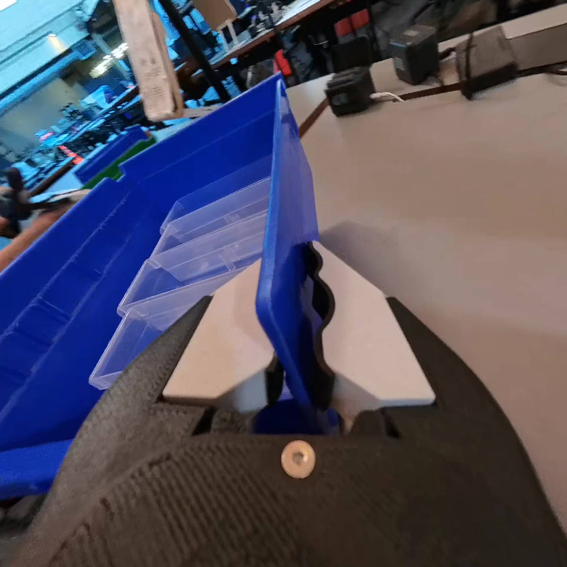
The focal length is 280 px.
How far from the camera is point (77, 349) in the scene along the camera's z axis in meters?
0.223

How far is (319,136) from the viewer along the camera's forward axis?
0.486 meters

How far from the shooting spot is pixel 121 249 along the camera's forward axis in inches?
11.19

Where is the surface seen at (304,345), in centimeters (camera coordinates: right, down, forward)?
(0.8, 2.1, 10.2)

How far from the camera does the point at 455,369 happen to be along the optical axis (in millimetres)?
69

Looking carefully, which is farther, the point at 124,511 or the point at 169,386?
the point at 169,386

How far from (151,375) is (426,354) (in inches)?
2.76

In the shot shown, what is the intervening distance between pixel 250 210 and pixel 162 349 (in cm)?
22.1

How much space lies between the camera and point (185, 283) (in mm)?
282

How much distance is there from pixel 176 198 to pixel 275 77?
0.174 metres

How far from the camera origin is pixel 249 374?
71 mm

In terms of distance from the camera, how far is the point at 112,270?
0.882 ft

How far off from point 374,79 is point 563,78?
12.41 inches

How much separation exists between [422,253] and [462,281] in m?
0.044

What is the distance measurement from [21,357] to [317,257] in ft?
0.679

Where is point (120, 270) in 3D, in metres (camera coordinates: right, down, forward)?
(-0.152, -0.015, 0.274)

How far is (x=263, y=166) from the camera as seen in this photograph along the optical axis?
0.986 ft

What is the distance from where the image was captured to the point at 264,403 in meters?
0.078

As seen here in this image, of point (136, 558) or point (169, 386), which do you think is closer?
point (136, 558)

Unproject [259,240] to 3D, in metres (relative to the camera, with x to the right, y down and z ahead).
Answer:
(-0.019, -0.039, 0.237)
